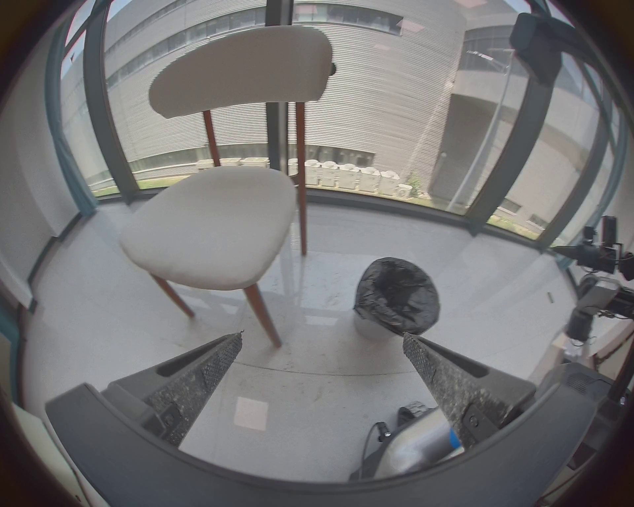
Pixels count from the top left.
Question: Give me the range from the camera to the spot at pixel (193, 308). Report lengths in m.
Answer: Approx. 0.574 metres

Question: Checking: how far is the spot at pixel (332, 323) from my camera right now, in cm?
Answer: Approx. 61.1 centimetres

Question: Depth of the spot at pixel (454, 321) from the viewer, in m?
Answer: Approx. 0.635 metres

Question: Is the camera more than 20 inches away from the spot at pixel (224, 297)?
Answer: Yes

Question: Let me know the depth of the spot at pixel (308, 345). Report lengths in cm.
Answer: Approx. 55.1 centimetres

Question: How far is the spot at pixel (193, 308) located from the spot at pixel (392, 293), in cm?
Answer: Approx. 73.5 centimetres

